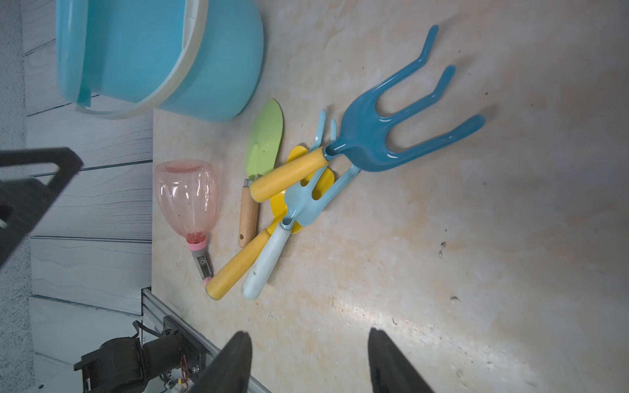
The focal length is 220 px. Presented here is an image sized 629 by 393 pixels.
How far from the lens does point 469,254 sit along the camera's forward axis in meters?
0.152

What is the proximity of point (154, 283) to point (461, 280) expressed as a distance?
2.250ft

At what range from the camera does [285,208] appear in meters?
0.252

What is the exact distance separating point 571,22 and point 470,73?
4.6cm

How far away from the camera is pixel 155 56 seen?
0.204m

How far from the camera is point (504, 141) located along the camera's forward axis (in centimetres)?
14.1

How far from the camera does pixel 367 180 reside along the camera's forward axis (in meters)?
0.201

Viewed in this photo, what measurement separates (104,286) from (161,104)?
1.878 ft

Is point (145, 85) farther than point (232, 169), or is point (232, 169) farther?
point (232, 169)

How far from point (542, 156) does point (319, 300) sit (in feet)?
0.672

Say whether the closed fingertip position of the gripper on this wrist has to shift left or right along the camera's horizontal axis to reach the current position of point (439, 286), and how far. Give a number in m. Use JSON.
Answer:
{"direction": "right", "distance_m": 0.096}

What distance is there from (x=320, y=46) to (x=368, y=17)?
53 mm

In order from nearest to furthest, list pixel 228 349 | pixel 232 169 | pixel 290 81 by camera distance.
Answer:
1. pixel 228 349
2. pixel 290 81
3. pixel 232 169

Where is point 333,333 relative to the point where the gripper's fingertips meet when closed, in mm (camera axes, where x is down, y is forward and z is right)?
(67, 128, 23)

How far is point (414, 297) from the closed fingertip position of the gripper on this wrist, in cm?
11.5

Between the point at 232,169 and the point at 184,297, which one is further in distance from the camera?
the point at 184,297

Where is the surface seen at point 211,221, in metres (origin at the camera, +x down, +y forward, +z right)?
(0.020, 0.359, -0.160)

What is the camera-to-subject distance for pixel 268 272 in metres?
0.256

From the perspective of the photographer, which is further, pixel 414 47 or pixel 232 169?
pixel 232 169

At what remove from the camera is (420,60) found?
169mm

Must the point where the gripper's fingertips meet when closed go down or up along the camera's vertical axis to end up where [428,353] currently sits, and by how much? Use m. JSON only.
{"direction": "down", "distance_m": 0.053}

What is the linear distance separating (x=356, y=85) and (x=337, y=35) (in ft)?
0.187

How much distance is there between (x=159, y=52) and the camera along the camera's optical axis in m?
0.204

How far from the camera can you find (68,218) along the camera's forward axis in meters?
0.520

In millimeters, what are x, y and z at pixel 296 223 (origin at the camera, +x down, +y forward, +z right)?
(15, 237, -14)

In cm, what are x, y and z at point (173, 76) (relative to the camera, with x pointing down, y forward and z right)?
(-11.9, 21.2, -13.1)

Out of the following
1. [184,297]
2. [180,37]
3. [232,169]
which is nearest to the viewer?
[180,37]
